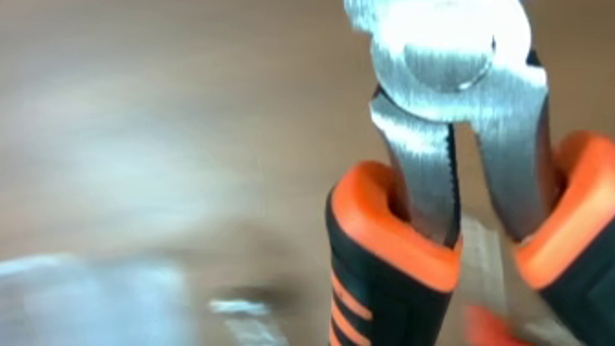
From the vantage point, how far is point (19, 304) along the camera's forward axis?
425mm

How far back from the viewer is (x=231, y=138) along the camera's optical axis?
0.36 meters

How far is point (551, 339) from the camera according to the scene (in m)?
0.30

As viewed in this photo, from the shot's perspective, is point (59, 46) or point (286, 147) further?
point (59, 46)

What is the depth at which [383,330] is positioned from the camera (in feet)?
0.25

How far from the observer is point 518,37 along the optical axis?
6.5cm

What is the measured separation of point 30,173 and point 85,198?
47 mm

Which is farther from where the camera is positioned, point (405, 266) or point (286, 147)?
point (286, 147)

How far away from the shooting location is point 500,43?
6.6cm

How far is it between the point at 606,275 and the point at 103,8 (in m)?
0.38

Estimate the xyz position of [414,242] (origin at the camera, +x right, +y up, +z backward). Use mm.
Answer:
(14, -9, -74)

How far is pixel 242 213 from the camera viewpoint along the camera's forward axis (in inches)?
14.22

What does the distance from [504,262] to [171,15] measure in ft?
0.81

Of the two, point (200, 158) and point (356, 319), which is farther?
point (200, 158)

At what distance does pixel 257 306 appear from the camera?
0.36 m

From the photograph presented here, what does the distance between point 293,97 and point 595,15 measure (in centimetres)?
16.9

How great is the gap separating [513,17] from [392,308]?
0.126ft

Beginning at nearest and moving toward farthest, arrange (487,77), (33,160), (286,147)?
1. (487,77)
2. (286,147)
3. (33,160)

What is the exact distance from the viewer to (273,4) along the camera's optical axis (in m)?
0.35

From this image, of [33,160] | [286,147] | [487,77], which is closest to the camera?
[487,77]

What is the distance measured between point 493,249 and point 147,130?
0.22m

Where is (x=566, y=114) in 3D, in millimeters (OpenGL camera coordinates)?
(133, 30, -292)

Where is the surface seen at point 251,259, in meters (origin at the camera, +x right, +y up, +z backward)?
(-0.032, -0.051, -0.360)
